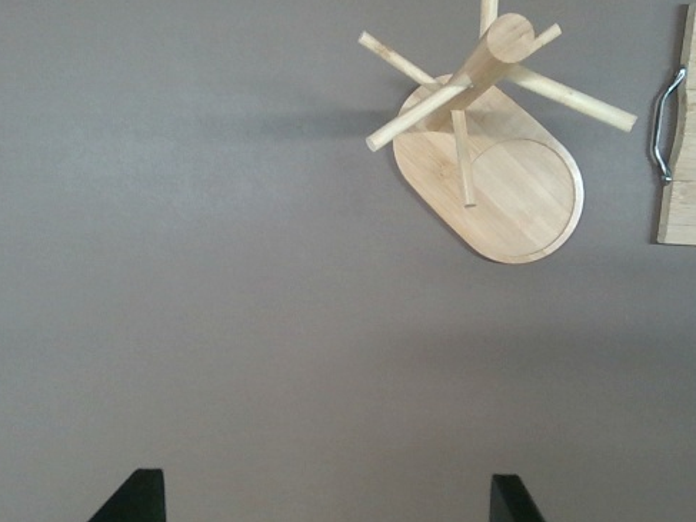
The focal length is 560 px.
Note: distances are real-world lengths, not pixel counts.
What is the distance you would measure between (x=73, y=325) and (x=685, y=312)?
668 mm

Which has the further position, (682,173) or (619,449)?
(619,449)

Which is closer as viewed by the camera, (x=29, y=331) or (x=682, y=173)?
(x=682, y=173)

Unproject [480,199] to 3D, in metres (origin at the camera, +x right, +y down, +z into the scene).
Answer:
(0.137, -0.063, 0.571)

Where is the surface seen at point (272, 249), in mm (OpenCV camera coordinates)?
(-80, -11, 592)

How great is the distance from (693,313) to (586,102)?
395 millimetres

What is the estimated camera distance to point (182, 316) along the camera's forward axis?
601 mm

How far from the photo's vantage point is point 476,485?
61.6cm

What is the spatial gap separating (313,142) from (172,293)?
0.221 m

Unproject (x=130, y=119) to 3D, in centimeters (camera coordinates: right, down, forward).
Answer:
(-22.2, -14.4, 58.0)

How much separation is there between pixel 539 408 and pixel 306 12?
1.595 feet

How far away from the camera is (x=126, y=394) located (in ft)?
2.005

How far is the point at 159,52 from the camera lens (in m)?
0.573

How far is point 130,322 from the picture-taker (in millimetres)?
603

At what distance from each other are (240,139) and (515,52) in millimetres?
352

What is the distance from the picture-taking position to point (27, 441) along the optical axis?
2.031 ft

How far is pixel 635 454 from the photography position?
23.97 inches

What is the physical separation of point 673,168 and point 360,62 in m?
0.337

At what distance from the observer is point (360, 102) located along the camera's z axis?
575 millimetres

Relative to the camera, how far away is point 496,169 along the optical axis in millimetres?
568
